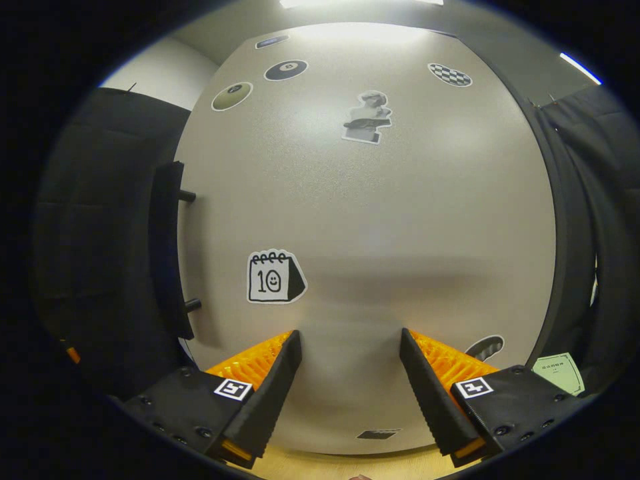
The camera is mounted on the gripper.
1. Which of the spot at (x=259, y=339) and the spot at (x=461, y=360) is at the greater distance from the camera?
The spot at (x=259, y=339).
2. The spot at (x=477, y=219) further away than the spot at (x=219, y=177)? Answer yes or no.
No.
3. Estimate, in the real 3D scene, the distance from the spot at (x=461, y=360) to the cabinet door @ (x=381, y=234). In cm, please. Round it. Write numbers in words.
Eleven centimetres.
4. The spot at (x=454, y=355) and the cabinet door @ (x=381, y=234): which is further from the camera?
The cabinet door @ (x=381, y=234).
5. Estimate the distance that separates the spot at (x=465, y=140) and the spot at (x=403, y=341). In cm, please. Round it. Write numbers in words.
Nineteen centimetres.
